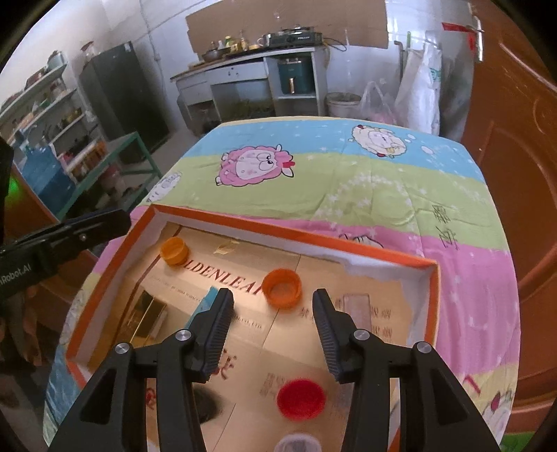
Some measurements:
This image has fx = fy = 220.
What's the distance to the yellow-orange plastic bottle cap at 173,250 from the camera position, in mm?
about 206mm
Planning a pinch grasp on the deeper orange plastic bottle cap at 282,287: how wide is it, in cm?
about 3.0cm
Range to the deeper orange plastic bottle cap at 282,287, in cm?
about 16.8cm
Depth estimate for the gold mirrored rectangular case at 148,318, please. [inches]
about 6.2in
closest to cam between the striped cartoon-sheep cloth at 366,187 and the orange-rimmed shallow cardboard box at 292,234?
the orange-rimmed shallow cardboard box
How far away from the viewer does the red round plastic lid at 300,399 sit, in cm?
about 10.7cm
